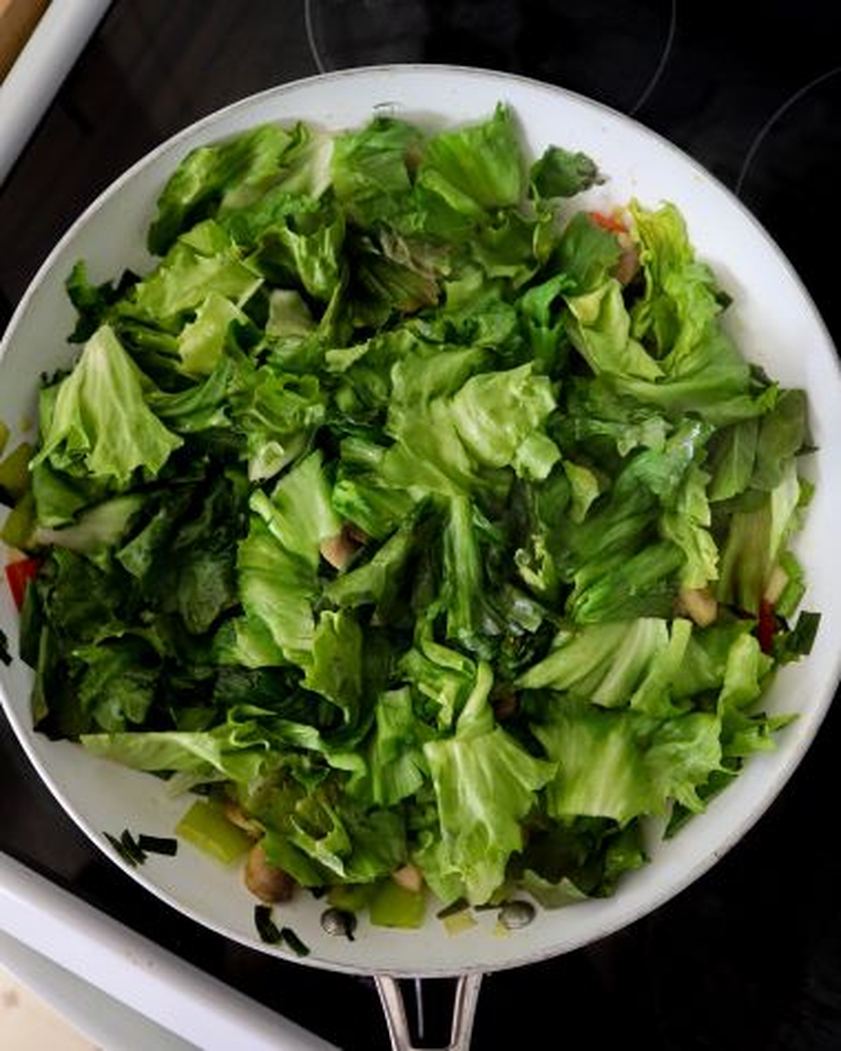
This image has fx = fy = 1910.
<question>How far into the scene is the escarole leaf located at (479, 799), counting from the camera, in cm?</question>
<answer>Close to 63.0 cm.</answer>
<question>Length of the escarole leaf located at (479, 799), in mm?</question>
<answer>It's 77 mm long.</answer>
